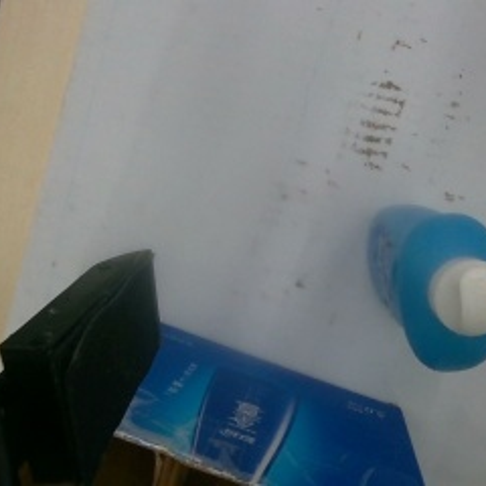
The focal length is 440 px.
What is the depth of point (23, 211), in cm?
40.0
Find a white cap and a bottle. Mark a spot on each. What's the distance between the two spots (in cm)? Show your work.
White cap: at (470, 292), depth ≈ 17.9 cm
Bottle: at (434, 252), depth ≈ 20.4 cm
Gap across the image ≈ 1.7 cm
Depth gap = 20.4 - 17.9 = 2.5 cm
Distance = sqrt(gap across the image^2 + depth gap^2) = sqrt(1.7^2 + 2.5^2) = 3.0 cm
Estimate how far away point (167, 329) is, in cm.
38.1
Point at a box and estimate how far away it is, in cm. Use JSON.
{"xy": [244, 420], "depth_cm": 28.1}
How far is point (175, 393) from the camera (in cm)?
28.3
